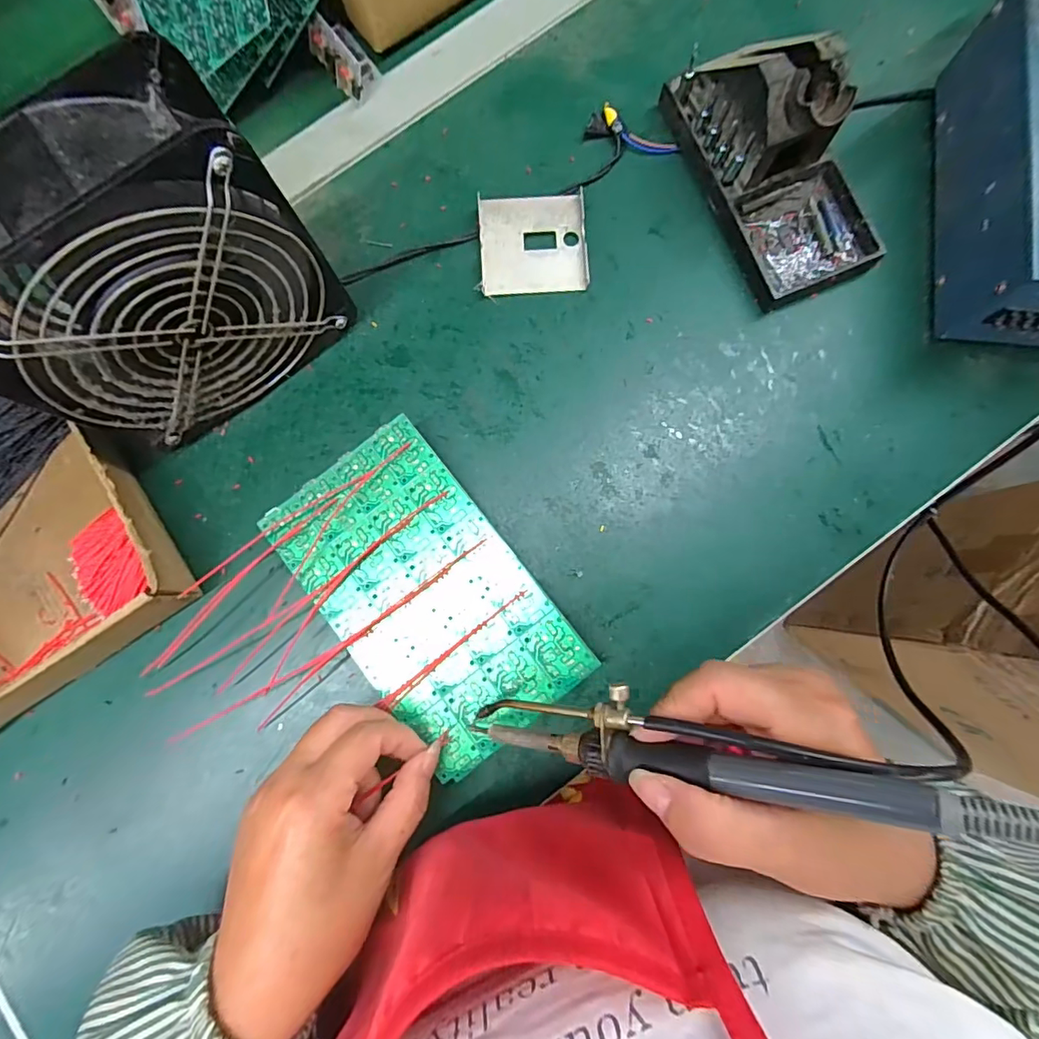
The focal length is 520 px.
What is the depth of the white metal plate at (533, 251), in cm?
34.0
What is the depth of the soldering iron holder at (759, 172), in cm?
30.7
